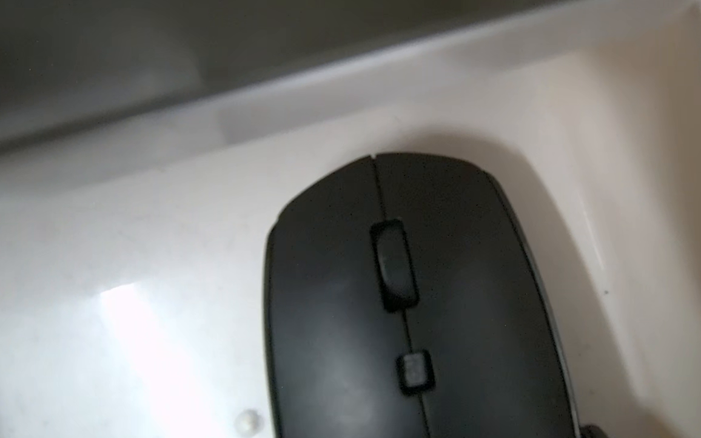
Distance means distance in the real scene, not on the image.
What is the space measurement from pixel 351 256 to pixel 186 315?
47 mm

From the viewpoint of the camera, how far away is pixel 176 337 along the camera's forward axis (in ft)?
0.352

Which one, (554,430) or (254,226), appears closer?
(554,430)

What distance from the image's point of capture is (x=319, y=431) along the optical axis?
0.252ft

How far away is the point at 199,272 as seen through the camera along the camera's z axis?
108mm

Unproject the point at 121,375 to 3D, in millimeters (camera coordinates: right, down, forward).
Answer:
(-52, 34, 108)

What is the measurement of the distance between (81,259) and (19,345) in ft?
0.074

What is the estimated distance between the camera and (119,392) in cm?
10.8

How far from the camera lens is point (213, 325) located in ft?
0.349

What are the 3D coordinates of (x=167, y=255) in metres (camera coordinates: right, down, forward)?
(-0.042, 0.008, 0.109)

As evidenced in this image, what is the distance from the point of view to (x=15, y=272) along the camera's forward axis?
0.372 feet

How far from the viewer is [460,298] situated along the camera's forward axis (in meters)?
0.078

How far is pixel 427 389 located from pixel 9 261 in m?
0.102

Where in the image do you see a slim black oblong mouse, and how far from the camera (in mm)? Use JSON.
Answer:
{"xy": [419, 377], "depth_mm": 75}

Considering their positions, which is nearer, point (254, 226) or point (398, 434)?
point (398, 434)

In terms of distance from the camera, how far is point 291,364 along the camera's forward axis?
0.081m
